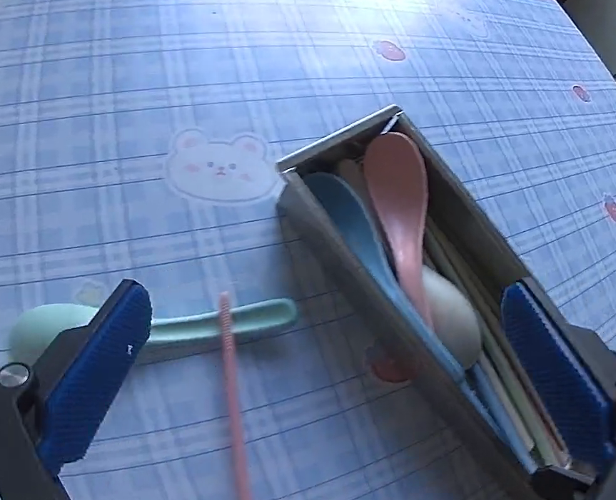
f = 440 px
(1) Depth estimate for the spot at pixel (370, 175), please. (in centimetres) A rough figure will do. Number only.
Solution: 26
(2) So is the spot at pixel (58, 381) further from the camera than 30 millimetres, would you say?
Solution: yes
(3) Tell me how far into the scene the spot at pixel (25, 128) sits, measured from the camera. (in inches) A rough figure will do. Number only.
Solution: 9
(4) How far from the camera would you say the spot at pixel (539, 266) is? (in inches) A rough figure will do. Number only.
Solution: 12
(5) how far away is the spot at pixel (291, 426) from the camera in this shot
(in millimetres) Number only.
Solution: 215
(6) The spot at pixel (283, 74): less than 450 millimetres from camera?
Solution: yes
